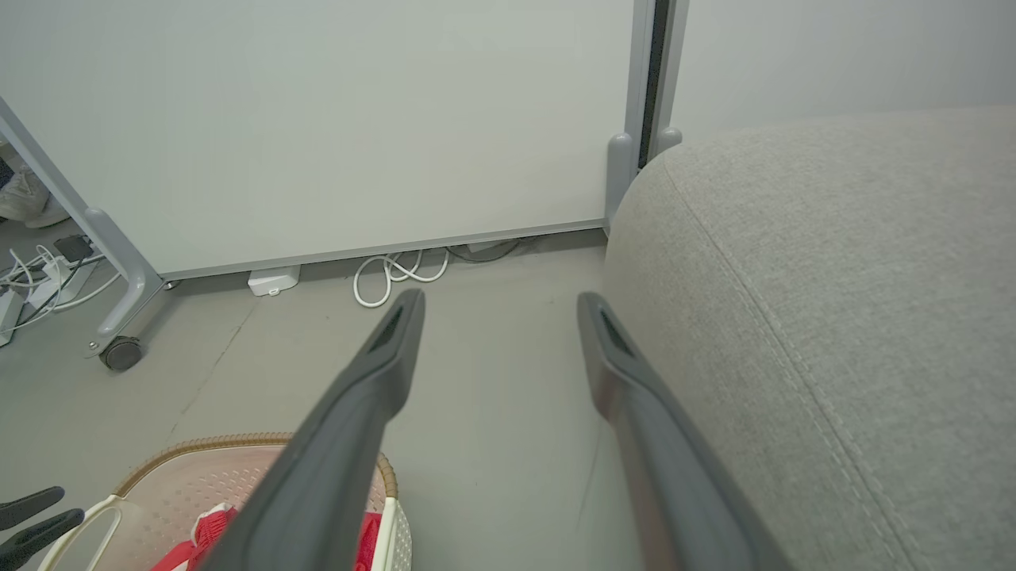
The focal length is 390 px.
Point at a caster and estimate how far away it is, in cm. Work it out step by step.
Position in the image: (121, 355)
Edges: (109, 368), (136, 339)
Size in the image = sqrt((136 - 109)^2 + (368 - 339)^2) = 40 px
Actual size: about 6.6 cm
Distance = focal length * actual size / size in the image = 390 * 6.6 / 40 = 64.3 cm
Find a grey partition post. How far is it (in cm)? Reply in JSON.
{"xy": [93, 219], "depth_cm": 67.2}
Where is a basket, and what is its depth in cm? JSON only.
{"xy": [206, 473], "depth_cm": 40.0}
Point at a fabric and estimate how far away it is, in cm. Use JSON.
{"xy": [810, 280], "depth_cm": 19.9}
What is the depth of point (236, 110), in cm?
57.2
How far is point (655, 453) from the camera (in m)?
0.062
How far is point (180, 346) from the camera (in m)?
0.720
